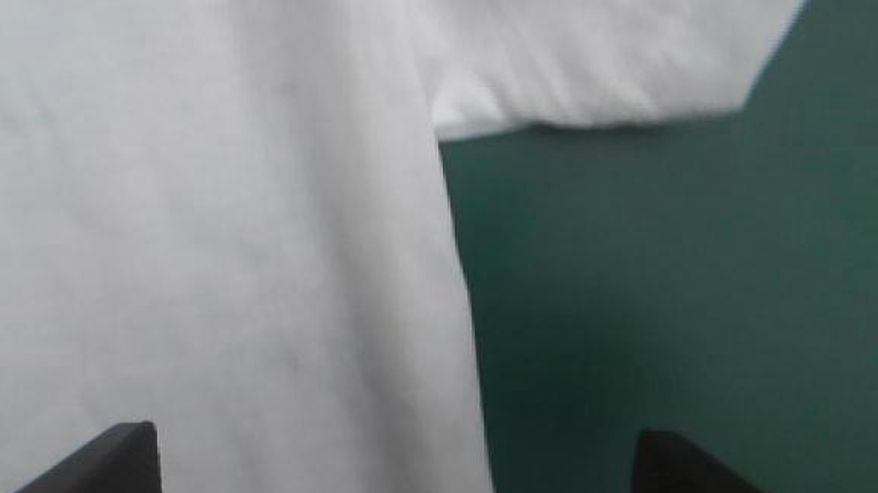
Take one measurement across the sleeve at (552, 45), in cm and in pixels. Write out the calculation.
Real size ≈ 7.4 cm
Edge pixels: (419, 45), (776, 45)
Apparent size = 776 − 419 = 357 px
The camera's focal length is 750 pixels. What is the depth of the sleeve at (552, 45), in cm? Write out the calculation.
Distance = focal length × real size / apparent size = 750 × 7.4 / 357 = 15.5 cm
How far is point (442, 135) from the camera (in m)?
0.165
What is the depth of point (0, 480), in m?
0.179
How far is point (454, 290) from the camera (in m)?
0.161
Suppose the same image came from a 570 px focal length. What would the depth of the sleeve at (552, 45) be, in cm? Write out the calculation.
Distance = focal length × real size / apparent size = 570 × 7.4 / 357 = 11.8 cm
